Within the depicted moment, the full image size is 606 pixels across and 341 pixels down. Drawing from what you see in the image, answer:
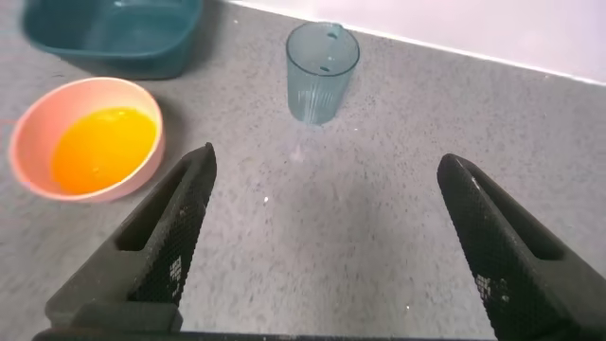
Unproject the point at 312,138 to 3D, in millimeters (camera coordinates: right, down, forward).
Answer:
(16, -48, 422)

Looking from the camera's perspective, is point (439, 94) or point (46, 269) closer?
point (46, 269)

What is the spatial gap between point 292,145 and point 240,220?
0.121 m

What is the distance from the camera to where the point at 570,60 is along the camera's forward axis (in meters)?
0.478

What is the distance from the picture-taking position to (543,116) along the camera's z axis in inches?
18.33

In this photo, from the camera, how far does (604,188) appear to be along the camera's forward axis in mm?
421

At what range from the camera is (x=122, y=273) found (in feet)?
0.224

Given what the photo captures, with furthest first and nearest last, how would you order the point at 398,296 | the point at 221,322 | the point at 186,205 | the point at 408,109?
the point at 408,109
the point at 398,296
the point at 221,322
the point at 186,205

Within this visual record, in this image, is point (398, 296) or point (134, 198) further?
point (134, 198)

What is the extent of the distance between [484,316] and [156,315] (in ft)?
1.278

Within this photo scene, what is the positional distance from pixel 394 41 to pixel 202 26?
12.42 inches

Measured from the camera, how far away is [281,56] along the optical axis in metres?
0.479

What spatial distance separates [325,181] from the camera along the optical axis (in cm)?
39.7

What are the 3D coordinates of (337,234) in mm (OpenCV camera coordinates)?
(44, 73, 370)

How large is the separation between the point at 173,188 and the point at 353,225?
0.996 ft

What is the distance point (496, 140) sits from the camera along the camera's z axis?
441 millimetres

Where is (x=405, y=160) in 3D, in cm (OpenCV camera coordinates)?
(14.3, -1.8, 41.8)

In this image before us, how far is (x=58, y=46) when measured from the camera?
1.319ft

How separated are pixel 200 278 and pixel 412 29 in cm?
48.1

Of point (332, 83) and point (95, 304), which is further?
point (332, 83)

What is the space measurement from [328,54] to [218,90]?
16.7 cm

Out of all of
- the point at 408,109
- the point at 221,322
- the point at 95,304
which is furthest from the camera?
the point at 408,109

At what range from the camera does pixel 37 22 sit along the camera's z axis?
385mm
